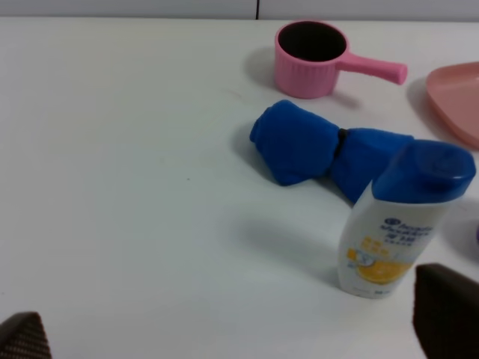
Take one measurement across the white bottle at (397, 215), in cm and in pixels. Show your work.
True size ~ 5.5 cm
Edges: (363, 191), (431, 239)
Apparent size = sqrt((431 - 363)**2 + (239 - 191)**2) = 83 px
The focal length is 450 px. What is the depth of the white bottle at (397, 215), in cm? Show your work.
Depth = focal length * true size / apparent size = 450 * 5.5 / 83 = 29.8 cm
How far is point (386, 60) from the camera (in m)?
0.64
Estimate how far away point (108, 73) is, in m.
0.58
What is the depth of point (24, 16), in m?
0.66
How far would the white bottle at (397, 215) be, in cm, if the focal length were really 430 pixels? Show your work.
Depth = focal length * true size / apparent size = 430 * 5.5 / 83 = 28.5 cm
